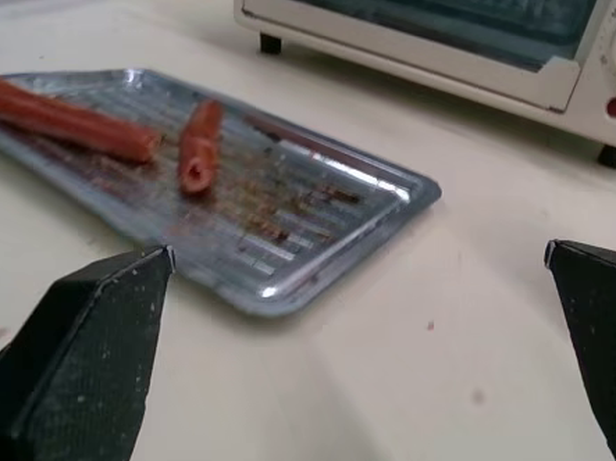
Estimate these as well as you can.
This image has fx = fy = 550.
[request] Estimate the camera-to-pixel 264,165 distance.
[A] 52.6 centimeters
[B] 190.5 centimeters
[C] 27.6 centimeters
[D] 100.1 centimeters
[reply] [C]
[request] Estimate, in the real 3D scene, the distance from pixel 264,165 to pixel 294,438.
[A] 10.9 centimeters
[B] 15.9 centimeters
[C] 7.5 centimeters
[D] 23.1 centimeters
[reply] [B]
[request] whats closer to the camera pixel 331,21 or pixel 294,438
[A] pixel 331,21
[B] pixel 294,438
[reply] [B]
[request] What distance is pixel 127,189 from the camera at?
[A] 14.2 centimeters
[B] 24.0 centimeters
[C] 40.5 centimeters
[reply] [B]
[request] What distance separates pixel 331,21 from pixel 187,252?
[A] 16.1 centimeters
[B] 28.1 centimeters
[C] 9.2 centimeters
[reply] [B]
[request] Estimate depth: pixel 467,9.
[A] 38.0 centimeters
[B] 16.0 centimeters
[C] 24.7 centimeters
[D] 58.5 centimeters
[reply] [A]
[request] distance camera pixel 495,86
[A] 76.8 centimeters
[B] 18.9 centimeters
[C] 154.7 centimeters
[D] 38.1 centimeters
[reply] [D]
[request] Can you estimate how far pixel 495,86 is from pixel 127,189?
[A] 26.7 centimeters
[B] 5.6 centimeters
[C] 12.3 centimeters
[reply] [A]
